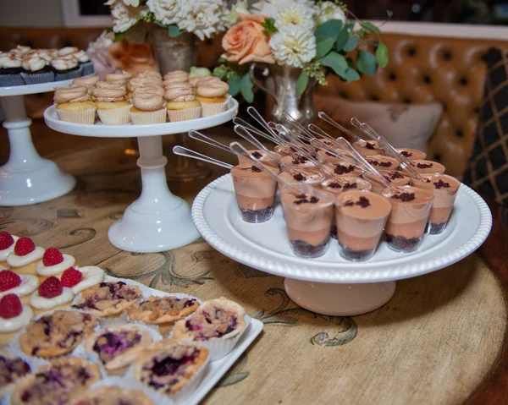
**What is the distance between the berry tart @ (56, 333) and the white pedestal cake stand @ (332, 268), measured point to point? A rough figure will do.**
I'd say 29 cm.

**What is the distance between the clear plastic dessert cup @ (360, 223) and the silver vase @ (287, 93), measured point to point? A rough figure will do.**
I'd say 44 cm.

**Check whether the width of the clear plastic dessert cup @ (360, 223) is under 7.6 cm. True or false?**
True

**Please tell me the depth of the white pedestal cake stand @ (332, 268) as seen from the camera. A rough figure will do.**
72 cm.

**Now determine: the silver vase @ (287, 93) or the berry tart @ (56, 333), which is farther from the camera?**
The more distant is the silver vase.

